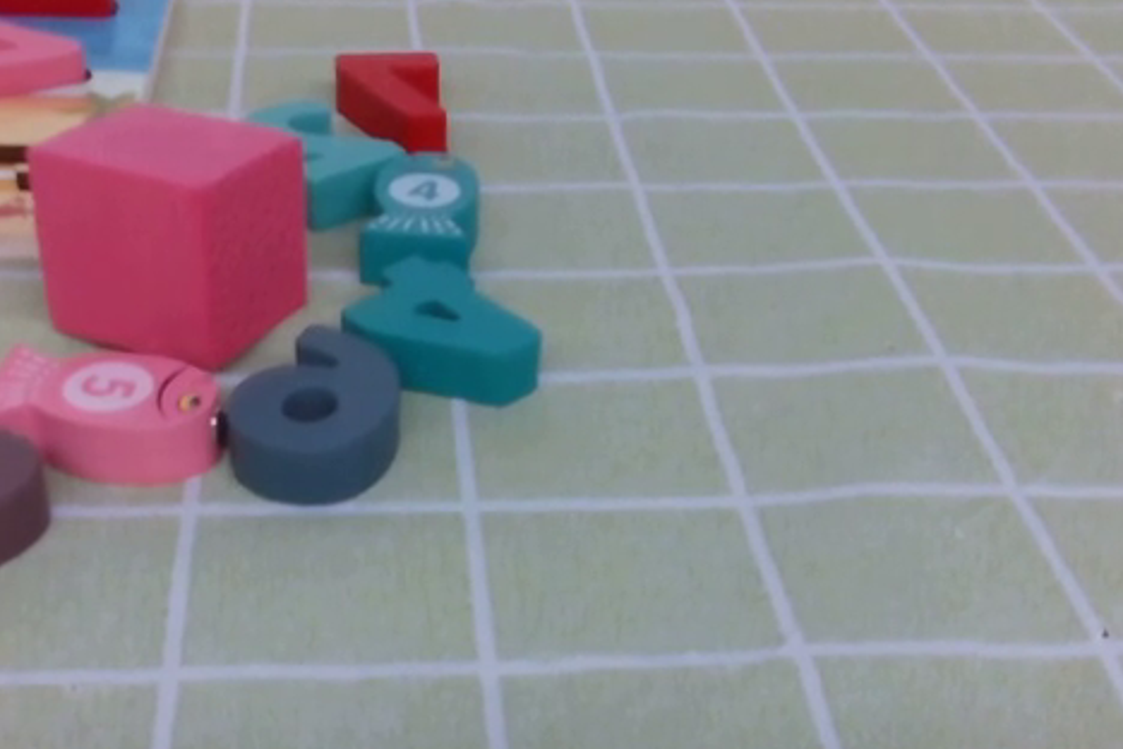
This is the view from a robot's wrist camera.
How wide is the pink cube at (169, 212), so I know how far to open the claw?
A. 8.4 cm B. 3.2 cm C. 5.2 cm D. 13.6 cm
C

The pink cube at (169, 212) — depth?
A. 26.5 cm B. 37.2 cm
A

